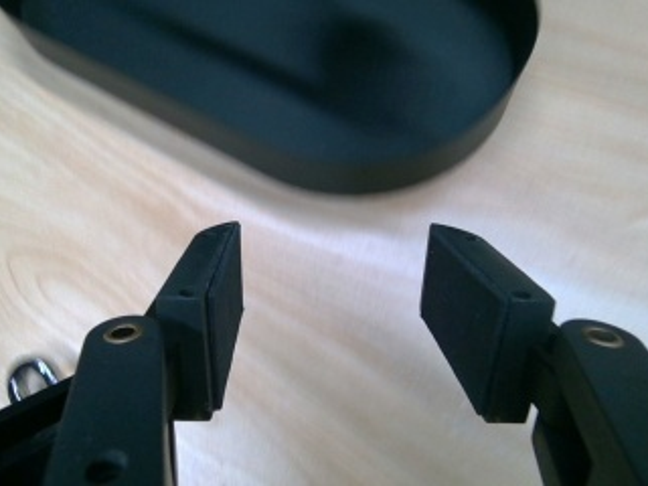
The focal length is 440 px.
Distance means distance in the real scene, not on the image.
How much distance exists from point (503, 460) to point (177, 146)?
187 mm

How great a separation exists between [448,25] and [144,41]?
0.523 ft

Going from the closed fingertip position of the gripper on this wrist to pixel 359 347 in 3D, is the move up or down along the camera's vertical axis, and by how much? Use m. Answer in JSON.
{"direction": "down", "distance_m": 0.033}

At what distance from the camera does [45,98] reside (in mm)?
226

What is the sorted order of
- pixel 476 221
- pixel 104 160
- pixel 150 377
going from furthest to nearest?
pixel 104 160, pixel 476 221, pixel 150 377

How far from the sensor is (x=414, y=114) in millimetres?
202

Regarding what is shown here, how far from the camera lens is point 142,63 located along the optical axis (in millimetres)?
227

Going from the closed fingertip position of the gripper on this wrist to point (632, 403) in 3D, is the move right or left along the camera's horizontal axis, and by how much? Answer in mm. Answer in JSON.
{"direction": "right", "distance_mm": 37}

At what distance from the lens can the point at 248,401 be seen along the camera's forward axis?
6.41 inches

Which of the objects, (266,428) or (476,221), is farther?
(476,221)

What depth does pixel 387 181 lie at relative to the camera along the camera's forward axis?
0.18 meters

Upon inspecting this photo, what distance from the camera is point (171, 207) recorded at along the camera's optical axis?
0.20m

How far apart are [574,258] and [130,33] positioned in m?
0.24

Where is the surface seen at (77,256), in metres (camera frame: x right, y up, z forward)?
(-0.110, -0.006, 0.190)

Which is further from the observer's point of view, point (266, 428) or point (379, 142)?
point (379, 142)

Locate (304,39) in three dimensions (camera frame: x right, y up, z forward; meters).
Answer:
(-0.010, 0.104, 0.224)

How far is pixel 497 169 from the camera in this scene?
194mm

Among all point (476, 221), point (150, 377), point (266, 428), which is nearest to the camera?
point (150, 377)

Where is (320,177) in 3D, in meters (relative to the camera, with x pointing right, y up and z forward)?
(-0.001, 0.026, 0.177)

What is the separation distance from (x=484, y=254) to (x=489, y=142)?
12.4 centimetres

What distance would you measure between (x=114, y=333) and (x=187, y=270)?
1.8 centimetres

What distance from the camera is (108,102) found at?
22.2cm

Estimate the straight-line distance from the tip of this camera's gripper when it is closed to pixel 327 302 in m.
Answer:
0.07

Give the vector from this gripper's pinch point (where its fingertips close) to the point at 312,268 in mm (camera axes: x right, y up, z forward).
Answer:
(-7, -4, 68)

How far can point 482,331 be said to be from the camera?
0.266 feet

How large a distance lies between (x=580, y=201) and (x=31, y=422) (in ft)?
0.65

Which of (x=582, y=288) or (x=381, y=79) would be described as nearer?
(x=582, y=288)
